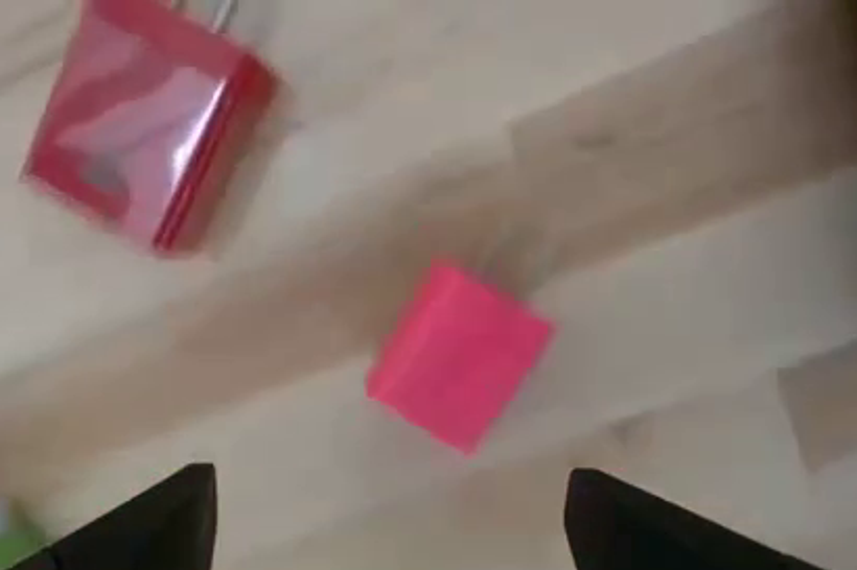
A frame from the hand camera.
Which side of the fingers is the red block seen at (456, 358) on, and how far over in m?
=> Something like 0.020 metres to the right.
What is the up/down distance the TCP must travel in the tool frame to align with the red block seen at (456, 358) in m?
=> About 0.002 metres up.
